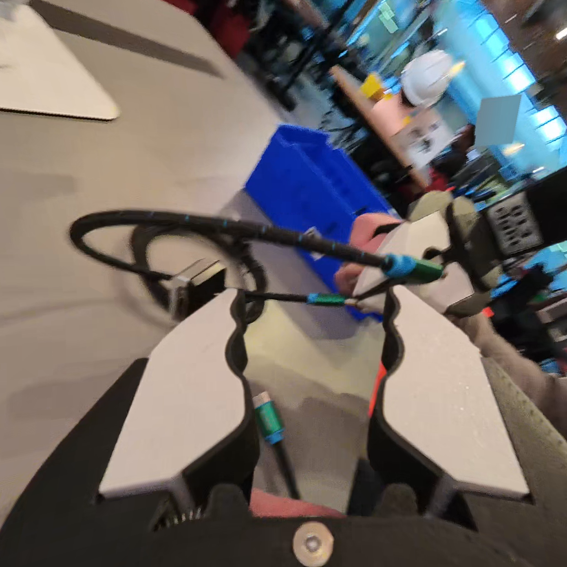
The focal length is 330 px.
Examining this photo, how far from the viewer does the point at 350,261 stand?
136mm

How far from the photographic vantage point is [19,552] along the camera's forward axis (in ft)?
0.17

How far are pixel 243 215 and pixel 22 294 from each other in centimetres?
27.8

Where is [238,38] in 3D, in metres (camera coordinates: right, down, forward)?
(-0.383, -2.210, 3.300)

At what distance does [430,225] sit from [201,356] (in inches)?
6.86

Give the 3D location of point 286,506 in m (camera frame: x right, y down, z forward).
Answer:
(0.002, 0.153, 0.211)

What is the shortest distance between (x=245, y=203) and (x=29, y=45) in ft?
0.83

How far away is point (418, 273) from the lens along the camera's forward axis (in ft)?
0.50

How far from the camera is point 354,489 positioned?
0.35 m

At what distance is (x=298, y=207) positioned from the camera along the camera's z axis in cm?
46.7

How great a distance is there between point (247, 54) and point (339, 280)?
14.936 feet

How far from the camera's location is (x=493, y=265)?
0.24m

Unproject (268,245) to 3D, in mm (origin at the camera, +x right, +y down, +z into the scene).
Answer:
(-18, -49, 455)

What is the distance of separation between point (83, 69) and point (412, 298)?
1.530 ft

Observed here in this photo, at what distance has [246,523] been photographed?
4.8cm

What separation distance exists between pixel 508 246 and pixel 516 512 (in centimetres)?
24.3

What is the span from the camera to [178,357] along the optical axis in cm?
9.1

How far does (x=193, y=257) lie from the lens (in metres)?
0.35
